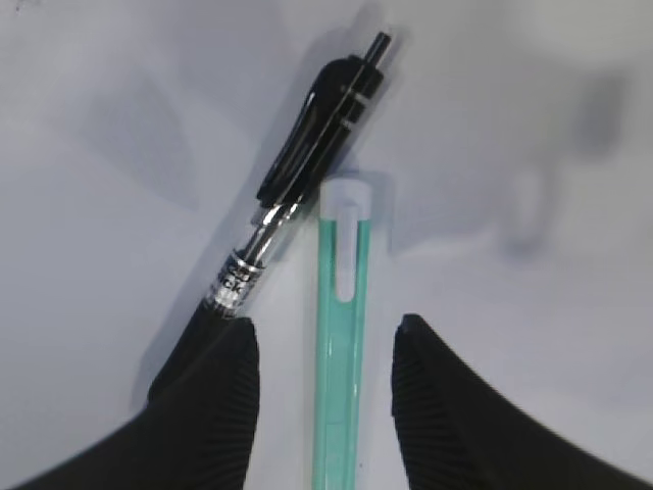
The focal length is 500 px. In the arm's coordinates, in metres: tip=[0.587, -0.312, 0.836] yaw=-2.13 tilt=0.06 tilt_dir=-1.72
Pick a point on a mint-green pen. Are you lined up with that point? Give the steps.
Mint-green pen: at (345, 196)
Spot straight below the gripper: (315, 269)
Error right in the picture ≈ 0.009 m
Error up in the picture ≈ 0.023 m
Picture right, in the arm's axes = (cos(yaw), sin(yaw)) = (cos(-2.13), sin(-2.13)) = (-0.531, -0.848)
Picture up, in the arm's axes = (-sin(yaw), cos(yaw)) = (0.848, -0.531)
Move = error right × picture right + error up × picture up = 0.009 × (-0.531, -0.848) + 0.023 × (0.848, -0.531) = (0.015, -0.020) m
New position = tip + move = (0.587, -0.312) + (0.015, -0.020) = (0.602, -0.332) m
Length of the move = √(0.015² + (-0.020)²) = 0.025 m
Lined up (within 0.02 m)? 0.025 ≥ 0.02, so no
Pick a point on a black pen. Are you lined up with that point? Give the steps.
Black pen: at (345, 86)
Spot straight below the gripper: (315, 269)
Error right in the picture ≈ 0.009 m
Error up in the picture ≈ 0.053 m
Picture right, in the arm's axes = (cos(yaw), sin(yaw)) = (cos(-2.13), sin(-2.13)) = (-0.531, -0.848)
Picture up, in the arm's axes = (-sin(yaw), cos(yaw)) = (0.848, -0.531)
Move = error right × picture right + error up × picture up = 0.009 × (-0.531, -0.848) + 0.053 × (0.848, -0.531) = (0.040, -0.036) m
New position = tip + move = (0.587, -0.312) + (0.040, -0.036) = (0.627, -0.348) m
Length of the move = √(0.040² + (-0.036)²) = 0.054 m
Lined up (within 0.02 m)? 0.054 ≥ 0.02, so no
